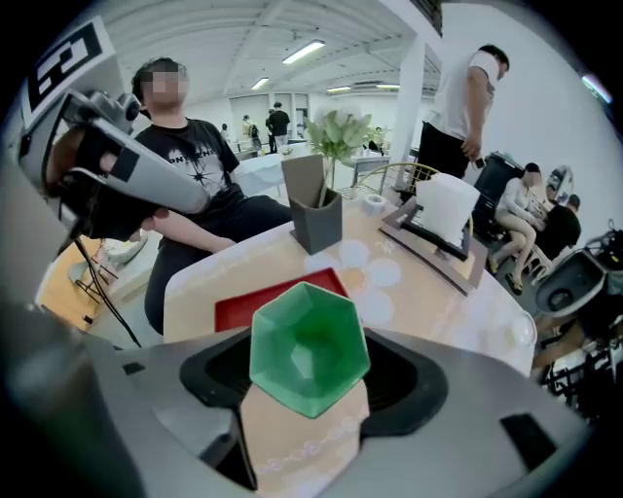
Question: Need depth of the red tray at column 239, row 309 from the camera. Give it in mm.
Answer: 204

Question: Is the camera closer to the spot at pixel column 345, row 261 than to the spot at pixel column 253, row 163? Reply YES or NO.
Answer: YES

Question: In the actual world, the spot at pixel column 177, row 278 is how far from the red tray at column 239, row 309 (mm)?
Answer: 183

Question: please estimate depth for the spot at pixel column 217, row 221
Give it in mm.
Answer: 509

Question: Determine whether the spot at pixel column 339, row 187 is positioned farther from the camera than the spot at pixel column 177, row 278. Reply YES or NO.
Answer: YES

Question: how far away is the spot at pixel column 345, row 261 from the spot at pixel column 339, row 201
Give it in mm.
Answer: 109

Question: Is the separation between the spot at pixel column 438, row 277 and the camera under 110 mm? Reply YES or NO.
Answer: NO

